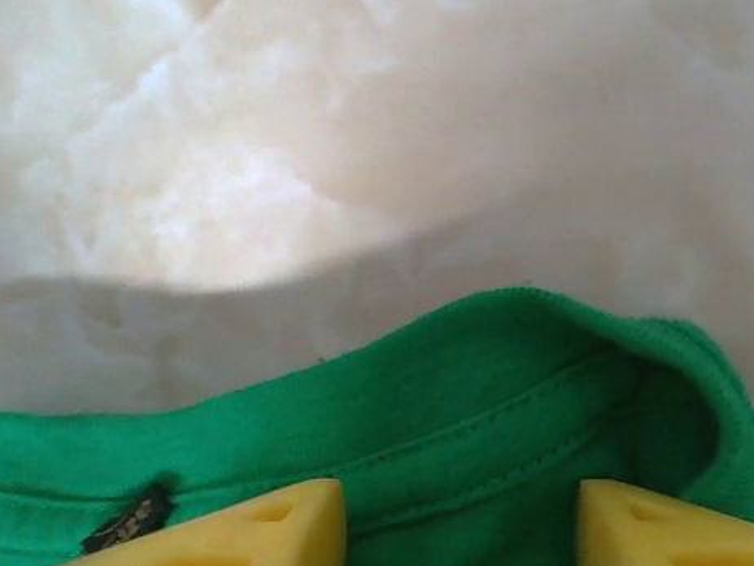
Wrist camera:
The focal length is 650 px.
- Would the hand remain short of the t-shirt at 474,409 following a 0.032 metres forward move along its axis?
= no
- In the wrist image, what vertical offset does the t-shirt at 474,409 have from the end effector's pointing axis? Report lengths in metres. Positive means up.
= 0.008
- Which side of the fingers is the t-shirt at 474,409 on, and how far over? Report lengths in metres. Positive means right.
= 0.002
